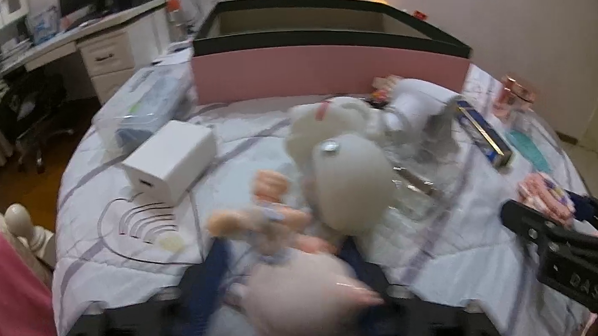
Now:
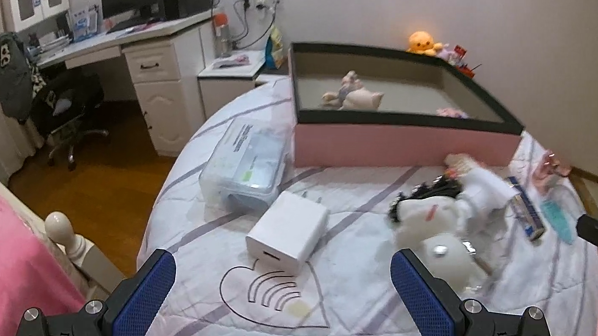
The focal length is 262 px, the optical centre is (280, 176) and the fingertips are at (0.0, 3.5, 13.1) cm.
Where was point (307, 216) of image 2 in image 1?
[185, 137]
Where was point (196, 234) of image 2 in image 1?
[90, 176]
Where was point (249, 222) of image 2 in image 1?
[132, 154]
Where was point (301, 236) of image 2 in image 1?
[174, 157]
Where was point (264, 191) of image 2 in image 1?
[147, 119]
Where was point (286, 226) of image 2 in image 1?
[160, 149]
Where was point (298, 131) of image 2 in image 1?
[195, 64]
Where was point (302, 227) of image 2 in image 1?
[179, 149]
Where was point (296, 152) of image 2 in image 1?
[197, 89]
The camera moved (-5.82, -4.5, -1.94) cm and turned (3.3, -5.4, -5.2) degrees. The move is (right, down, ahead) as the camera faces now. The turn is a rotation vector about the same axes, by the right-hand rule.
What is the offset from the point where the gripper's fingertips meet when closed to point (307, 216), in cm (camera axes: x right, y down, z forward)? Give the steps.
Same point in image 1: (185, 137)
Lens distortion: small
Without the rotation = (185, 137) rotated by (-3.3, 5.4, 5.2) degrees = (216, 146)
Shift in x = 216 - 307 = -91 px
Pixels from centre = 216 - 280 = -64 px
Depth = (focal length · move right - pixels from centre · move ahead) / shift = (262 · (-5.82) - (-64) · (-1.94)) / (-91) = (-1524.84 - 124.16) / (-91) = -1649 / (-91) = 18.1 cm
Right of the camera = (x - centre x) · depth / focal length = (307 - 280) · 18.1 / 262 = 1.9 cm
Down from the camera = (y - centre y) · depth / focal length = (216 - 176) · 18.1 / 262 = 2.8 cm
Offset = (right, down, depth) - fingertips = (1.9, 2.8, 18.1) - (0.0, 3.5, 13.1) = (1.9, -0.7, 5.0) cm
Is that point where the fingertips would close? no
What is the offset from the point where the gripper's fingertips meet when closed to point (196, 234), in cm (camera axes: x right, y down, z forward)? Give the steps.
Same point in image 1: (90, 176)
Lens distortion: too large to triangulate
Estimated depth ≈ 18.3 cm
Right of the camera ≈ -6.2 cm
Down from the camera ≈ 4.3 cm
Offset = (right, down, depth) - fingertips = (-6.2, 4.3, 18.3) - (0.0, 3.5, 13.1) = (-6.2, 0.8, 5.2) cm
Is that point where the fingertips would close? no
